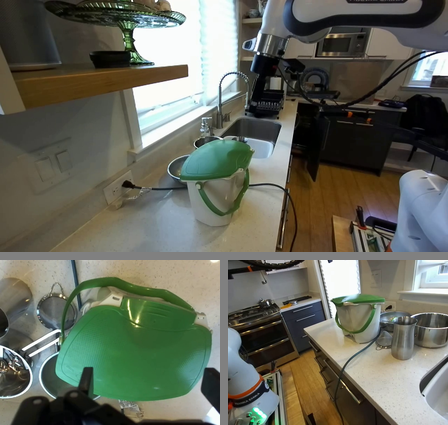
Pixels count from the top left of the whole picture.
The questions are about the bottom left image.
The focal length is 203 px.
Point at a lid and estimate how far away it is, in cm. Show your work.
Position in the image: (135, 355)
Endpoints: (60, 350), (210, 346)
Size in the image = sqrt((210 - 60)^2 + (350 - 346)^2) = 150 px
Actual size ≈ 24.5 cm
Depth = focal length * actual size / size in the image = 203 * 24.5 / 150 = 33.2 cm
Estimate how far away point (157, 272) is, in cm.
49.1
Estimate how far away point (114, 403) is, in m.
0.72
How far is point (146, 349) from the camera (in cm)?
32.3
